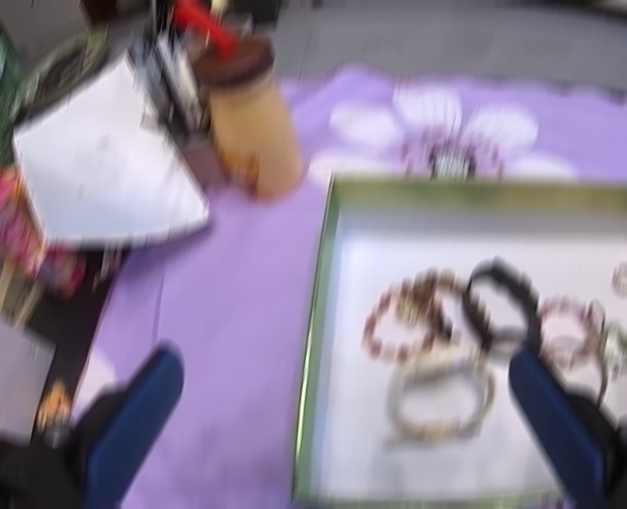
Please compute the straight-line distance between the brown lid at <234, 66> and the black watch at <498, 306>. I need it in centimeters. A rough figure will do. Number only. 26
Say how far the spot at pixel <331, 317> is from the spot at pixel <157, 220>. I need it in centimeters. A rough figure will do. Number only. 16
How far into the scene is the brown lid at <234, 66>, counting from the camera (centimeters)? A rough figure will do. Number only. 25
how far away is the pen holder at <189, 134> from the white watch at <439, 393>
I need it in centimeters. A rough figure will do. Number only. 29
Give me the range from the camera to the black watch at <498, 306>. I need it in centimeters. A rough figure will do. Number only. 27
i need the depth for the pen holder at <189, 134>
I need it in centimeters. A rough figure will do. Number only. 33
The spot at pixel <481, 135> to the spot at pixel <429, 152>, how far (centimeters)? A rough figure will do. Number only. 6
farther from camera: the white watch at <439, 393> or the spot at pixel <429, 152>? spot at pixel <429, 152>
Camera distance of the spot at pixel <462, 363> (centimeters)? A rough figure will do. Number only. 22
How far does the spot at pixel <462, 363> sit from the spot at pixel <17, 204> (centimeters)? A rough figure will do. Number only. 36
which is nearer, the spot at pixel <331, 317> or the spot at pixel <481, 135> spot at pixel <331, 317>
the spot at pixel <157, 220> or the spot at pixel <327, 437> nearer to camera spot at pixel <327, 437>
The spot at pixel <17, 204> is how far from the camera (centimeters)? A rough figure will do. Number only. 27
